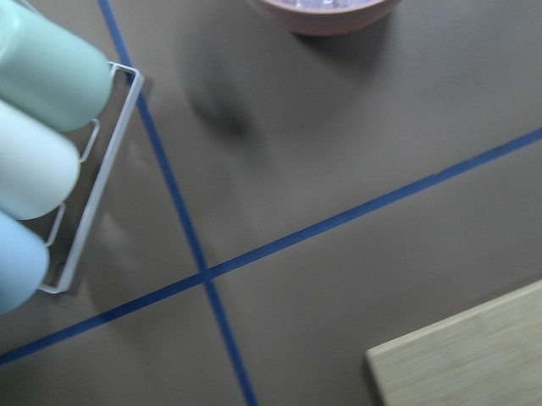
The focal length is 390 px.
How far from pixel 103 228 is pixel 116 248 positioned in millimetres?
23

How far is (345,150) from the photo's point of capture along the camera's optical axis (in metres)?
0.376

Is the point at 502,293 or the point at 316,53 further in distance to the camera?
the point at 316,53

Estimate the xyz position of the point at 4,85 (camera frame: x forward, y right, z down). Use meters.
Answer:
(0.259, -0.177, -0.079)

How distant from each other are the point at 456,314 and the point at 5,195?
370 mm

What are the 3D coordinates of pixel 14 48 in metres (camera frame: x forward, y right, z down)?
(0.252, -0.165, -0.101)

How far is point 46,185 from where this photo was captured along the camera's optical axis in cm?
28.0

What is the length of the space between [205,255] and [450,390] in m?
0.244

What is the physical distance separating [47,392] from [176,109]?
0.984ft

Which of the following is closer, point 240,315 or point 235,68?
point 240,315

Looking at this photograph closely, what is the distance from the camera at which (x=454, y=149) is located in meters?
0.368

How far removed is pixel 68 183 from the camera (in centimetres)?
29.2

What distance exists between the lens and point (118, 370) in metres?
0.370

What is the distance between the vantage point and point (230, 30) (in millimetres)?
398

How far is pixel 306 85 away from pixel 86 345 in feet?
1.077

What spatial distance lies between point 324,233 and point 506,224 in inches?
6.45

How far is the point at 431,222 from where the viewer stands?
363 mm

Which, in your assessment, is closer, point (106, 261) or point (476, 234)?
point (476, 234)

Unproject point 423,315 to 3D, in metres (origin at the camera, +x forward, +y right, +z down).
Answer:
(0.354, 0.137, 0.100)

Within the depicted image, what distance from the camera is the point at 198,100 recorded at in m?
0.393

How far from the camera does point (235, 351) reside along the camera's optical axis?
1.194 feet
